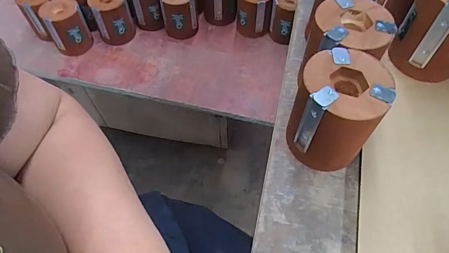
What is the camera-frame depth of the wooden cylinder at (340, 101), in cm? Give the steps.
Opposite edges: (370, 55), (297, 159)
Physical span across the view ≈ 12.6 cm
Span in the image = √((370 - 297)² + (159 - 55)²) = 127 px
Focal length ≈ 330 px
Distance from the camera = focal length × physical span / span in the image = 330 × 12.6 / 127 = 32.7 cm
